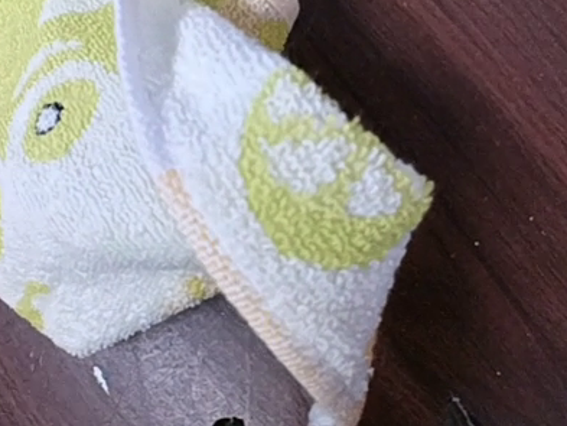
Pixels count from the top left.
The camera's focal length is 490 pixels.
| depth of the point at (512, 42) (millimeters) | 121 |
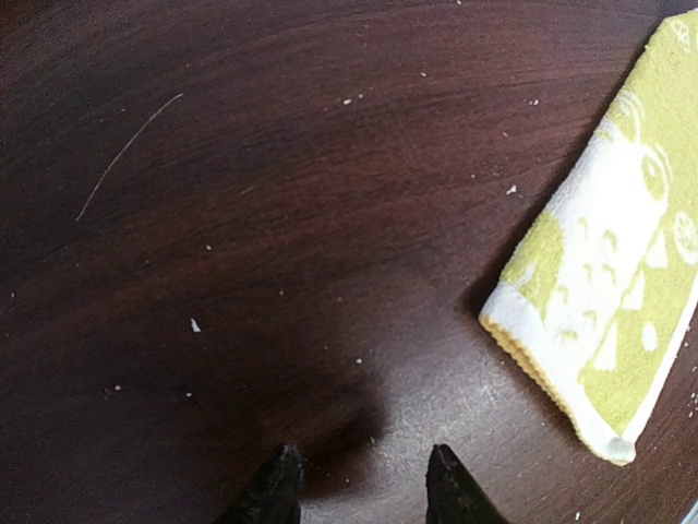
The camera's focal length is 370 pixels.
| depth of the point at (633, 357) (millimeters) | 136 |
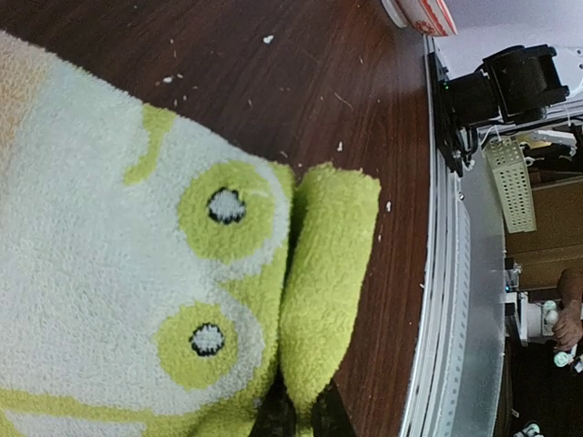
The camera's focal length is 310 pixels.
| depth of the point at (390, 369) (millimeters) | 160 |
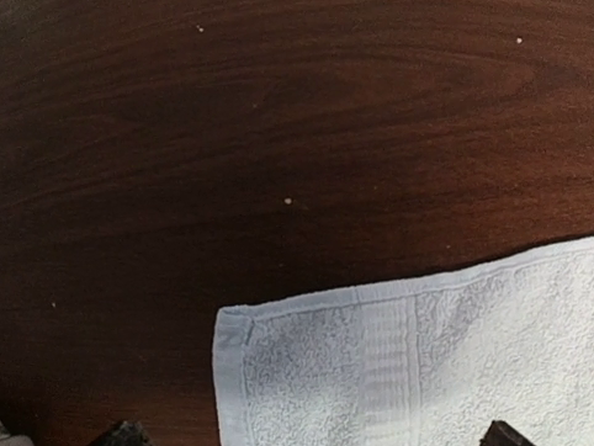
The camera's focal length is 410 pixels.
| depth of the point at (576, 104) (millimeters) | 167 |
